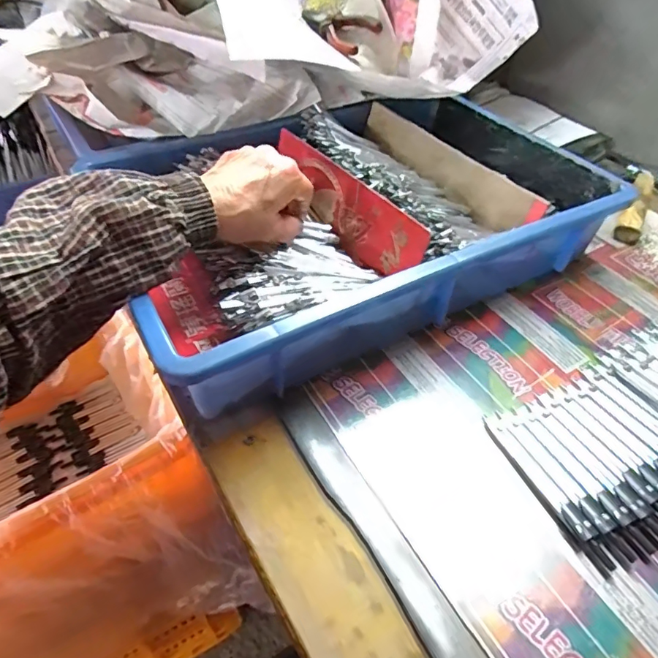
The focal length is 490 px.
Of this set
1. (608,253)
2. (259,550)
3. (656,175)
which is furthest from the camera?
(656,175)

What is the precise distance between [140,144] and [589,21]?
0.58 m

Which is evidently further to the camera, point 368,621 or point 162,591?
point 162,591

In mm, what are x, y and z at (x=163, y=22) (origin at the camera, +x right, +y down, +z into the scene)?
(-147, -273, 434)

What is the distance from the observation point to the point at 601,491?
12.15 inches

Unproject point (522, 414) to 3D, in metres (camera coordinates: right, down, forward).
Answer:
(0.140, 0.062, 0.354)

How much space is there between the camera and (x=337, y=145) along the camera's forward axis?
0.48 metres

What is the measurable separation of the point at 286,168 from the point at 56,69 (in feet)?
0.90

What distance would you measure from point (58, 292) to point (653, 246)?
1.782ft

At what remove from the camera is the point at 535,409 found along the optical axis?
357 mm

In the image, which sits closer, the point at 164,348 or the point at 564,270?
the point at 164,348

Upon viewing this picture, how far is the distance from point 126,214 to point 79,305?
0.215 feet

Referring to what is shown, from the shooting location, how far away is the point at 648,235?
516 millimetres

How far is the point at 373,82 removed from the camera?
1.608ft

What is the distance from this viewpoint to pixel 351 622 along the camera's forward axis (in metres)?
0.26

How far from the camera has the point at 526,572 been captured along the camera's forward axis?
0.28 meters

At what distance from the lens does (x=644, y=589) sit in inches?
10.94

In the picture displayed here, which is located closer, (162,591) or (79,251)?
(79,251)

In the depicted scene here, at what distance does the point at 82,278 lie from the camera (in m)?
0.30

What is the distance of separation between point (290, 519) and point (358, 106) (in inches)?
17.58

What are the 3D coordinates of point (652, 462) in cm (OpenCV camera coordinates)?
(21.5, 8.9, 32.5)

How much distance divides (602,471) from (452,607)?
0.446 feet

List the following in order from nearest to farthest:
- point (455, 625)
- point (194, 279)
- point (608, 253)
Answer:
point (455, 625), point (194, 279), point (608, 253)
